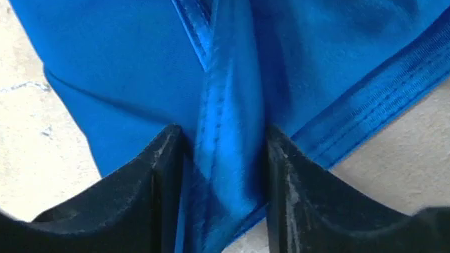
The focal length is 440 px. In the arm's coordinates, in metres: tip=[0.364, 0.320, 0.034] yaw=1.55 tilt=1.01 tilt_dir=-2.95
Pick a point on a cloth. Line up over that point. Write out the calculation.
Cloth: at (186, 31)
Going straight down, the gripper lands at: (220, 132)
Offset right in the picture ~ -0.017 m
Offset up in the picture ~ 0.038 m
Picture right, in the arm's axes = (cos(yaw), sin(yaw)) = (cos(1.55), sin(1.55)) = (0.021, 1.000)
Picture up, in the arm's axes = (-sin(yaw), cos(yaw)) = (-1.000, 0.021)
Move = offset right * picture right + offset up * picture up = -0.017 * (0.021, 1.000) + 0.038 * (-1.000, 0.021) = (-0.038, -0.016) m
Goal = tip + move = (0.364, 0.320) + (-0.038, -0.016) = (0.326, 0.304) m
Distance to move = sqrt((-0.038)**2 + (-0.016)**2) = 0.041 m
Lined up before the move (within 0.02 m)? 0.041 >= 0.02, so no
